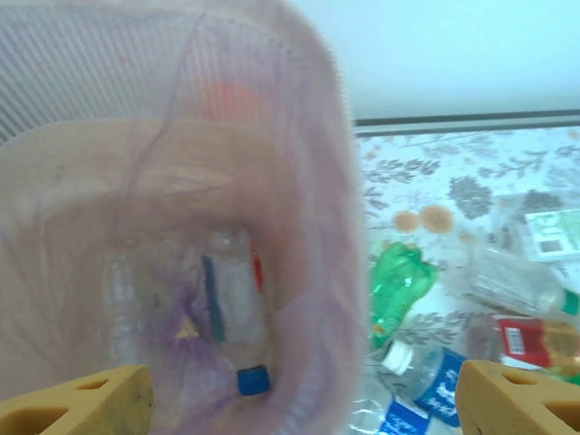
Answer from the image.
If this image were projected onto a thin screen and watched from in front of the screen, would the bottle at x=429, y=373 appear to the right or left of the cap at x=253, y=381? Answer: Right.
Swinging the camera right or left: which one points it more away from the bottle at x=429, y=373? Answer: Left.
